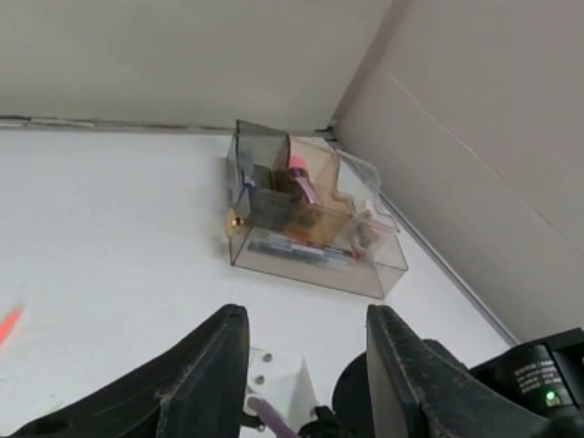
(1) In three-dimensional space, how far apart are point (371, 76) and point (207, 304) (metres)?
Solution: About 0.606m
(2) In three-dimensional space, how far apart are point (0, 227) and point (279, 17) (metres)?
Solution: About 0.501m
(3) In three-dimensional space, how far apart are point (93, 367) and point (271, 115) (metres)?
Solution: About 0.608m
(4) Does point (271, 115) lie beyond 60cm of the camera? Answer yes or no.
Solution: Yes
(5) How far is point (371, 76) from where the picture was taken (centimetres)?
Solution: About 107.2cm
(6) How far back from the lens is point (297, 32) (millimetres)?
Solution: About 925mm
